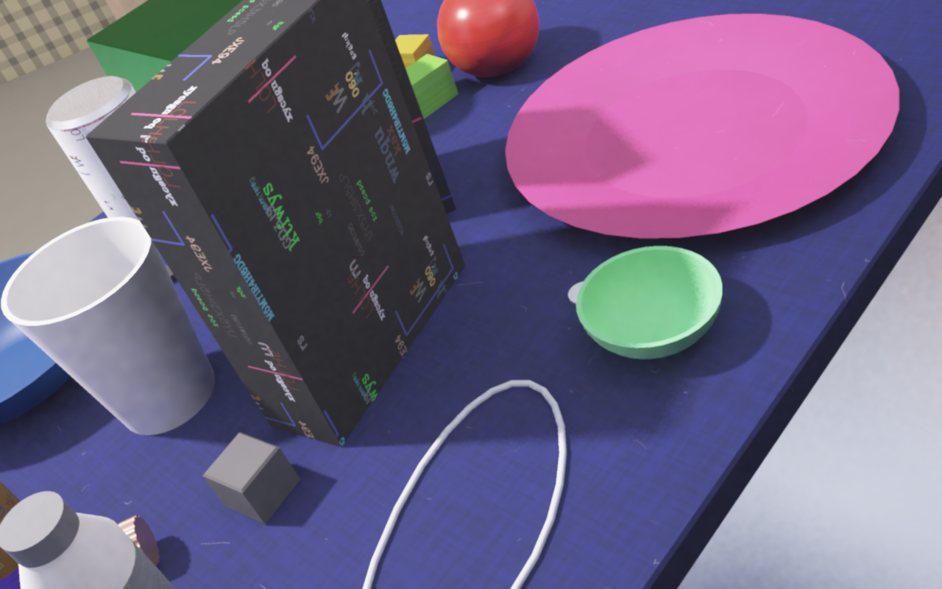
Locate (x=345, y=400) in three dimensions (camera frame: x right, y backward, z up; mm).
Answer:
(-71, -540, -60)

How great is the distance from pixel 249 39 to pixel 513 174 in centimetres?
24.5

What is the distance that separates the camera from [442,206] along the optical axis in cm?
59.8

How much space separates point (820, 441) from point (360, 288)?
89.2cm

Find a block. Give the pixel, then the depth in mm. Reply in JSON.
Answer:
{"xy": [252, 477], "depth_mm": 503}

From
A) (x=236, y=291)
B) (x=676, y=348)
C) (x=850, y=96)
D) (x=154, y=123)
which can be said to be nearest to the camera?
(x=154, y=123)

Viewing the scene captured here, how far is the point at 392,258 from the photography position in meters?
0.560

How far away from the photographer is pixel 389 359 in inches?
22.50

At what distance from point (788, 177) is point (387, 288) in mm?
257

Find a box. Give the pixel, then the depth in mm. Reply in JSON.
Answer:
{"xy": [290, 204], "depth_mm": 479}

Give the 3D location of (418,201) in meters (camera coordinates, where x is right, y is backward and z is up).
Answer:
(-0.032, -0.574, 0.056)

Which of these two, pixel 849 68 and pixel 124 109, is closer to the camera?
pixel 124 109

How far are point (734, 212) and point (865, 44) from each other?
18.6 centimetres

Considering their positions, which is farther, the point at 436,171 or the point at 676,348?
the point at 436,171

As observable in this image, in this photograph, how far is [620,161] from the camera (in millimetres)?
663

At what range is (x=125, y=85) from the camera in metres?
0.696

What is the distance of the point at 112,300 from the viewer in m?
0.519

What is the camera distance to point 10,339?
0.708 meters

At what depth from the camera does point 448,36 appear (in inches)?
30.20
